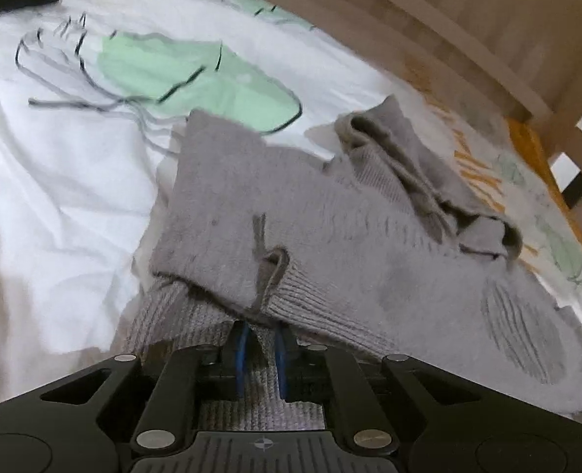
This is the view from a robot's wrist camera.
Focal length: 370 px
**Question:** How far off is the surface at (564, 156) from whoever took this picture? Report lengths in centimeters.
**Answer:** 93.3 cm

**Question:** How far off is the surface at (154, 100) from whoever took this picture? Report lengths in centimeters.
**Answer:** 24.6 cm

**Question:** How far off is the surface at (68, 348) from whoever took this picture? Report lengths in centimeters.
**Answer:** 10.7 cm

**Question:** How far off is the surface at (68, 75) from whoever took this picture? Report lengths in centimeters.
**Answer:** 21.5 cm

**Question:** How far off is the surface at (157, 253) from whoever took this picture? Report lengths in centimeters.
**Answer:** 13.4 cm

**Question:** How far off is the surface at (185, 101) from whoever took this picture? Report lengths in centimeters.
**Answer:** 26.2 cm

